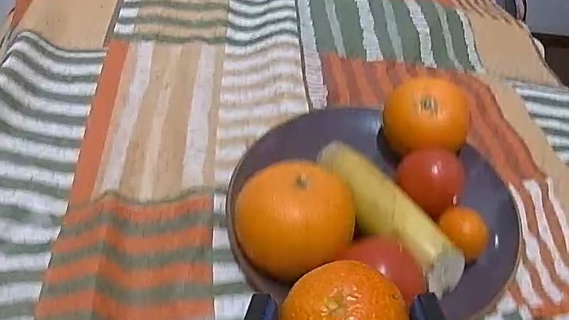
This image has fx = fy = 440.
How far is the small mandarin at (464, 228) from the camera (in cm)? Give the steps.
Actual span: about 3.3 cm
Edge pixels: (448, 209), (483, 250)
Span in pixels = sqrt((483 - 448)^2 + (250 - 209)^2) = 54 px
Distance = focal length * actual span / span in pixels = 440 * 3.3 / 54 = 26.9 cm
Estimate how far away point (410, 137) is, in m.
0.296
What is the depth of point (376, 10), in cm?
47.1
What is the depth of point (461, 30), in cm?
49.4
